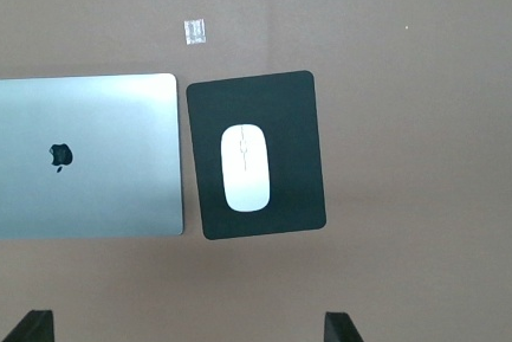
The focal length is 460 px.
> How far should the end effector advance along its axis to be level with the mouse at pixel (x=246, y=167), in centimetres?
Roughly 43.3 centimetres ahead of the tips.
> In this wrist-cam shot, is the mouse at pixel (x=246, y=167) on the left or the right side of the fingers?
right
